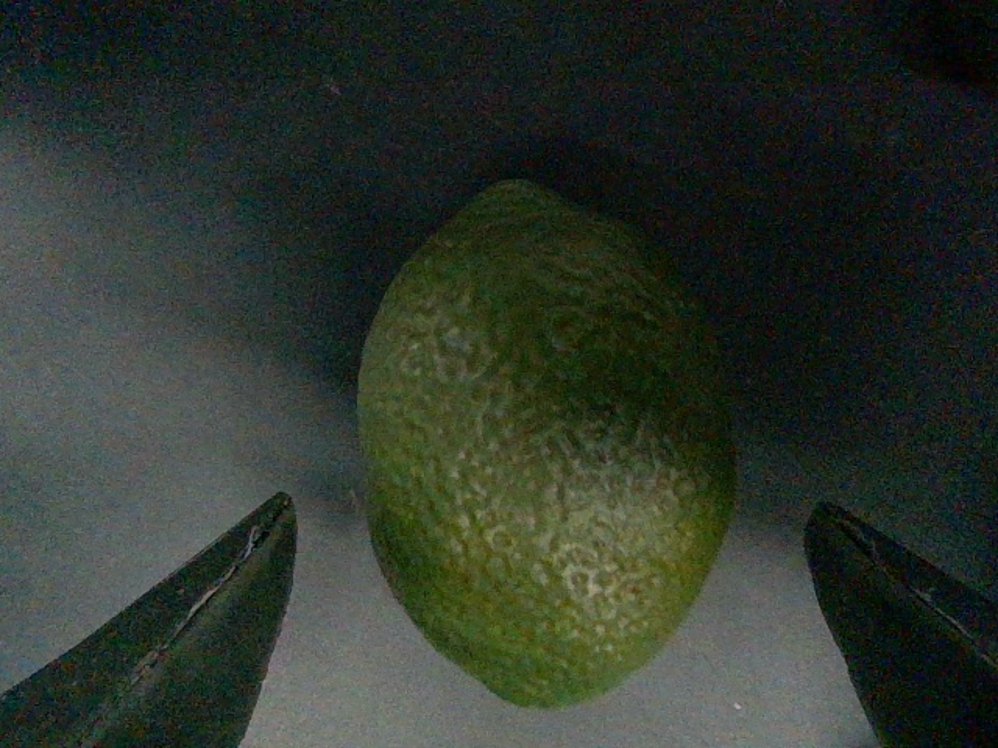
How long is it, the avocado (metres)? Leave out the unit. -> 0.08
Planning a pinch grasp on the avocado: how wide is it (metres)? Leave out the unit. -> 0.05
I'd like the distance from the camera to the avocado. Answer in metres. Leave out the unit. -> 0.08
